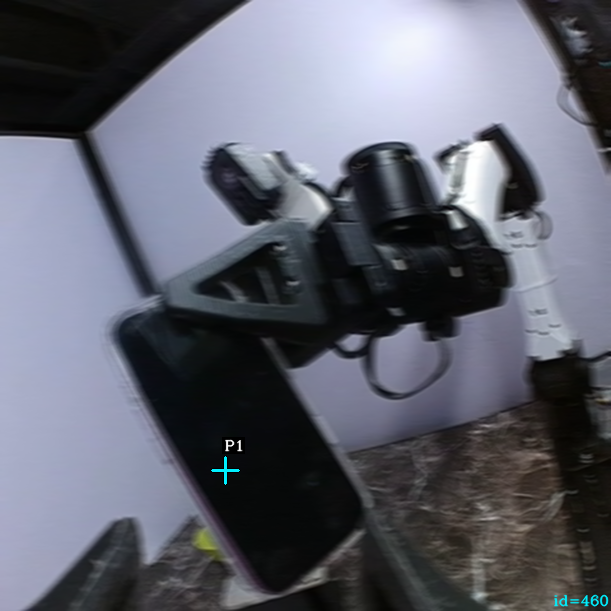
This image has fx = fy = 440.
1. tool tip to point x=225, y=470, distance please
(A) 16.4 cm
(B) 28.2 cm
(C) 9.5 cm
C
